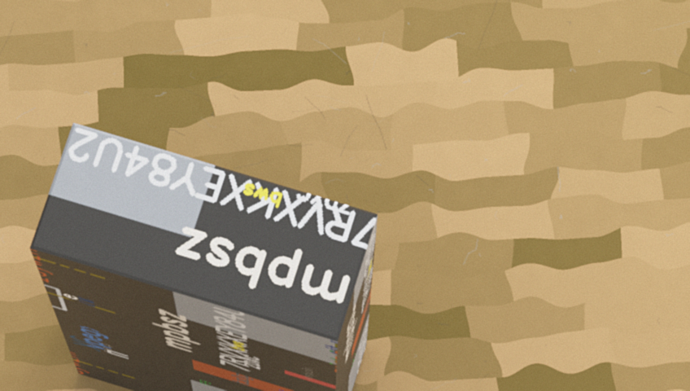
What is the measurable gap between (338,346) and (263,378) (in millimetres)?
75

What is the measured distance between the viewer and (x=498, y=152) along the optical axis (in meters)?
0.963

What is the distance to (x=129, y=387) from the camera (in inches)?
36.83

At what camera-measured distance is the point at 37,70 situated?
96.9 cm

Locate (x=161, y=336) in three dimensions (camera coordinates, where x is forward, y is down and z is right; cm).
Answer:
(83.9, 4.2, -5.4)

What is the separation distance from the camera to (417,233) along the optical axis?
95.5cm

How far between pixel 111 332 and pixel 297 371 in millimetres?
64

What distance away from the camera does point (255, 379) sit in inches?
33.74

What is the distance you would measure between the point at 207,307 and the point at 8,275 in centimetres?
18.5

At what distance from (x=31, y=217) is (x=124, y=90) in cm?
5.4

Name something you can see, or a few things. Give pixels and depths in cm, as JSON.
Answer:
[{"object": "box", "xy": [201, 273], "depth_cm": 77.6}]

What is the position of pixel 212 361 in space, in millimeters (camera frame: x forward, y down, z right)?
(851, 50, -40)

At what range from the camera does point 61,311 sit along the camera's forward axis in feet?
2.786

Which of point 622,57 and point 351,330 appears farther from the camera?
point 622,57

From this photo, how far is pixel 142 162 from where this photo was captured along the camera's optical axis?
784 mm

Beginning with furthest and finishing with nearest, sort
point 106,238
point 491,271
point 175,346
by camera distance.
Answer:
1. point 491,271
2. point 175,346
3. point 106,238

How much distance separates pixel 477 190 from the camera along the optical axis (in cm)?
96.0

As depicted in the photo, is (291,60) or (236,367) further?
(291,60)
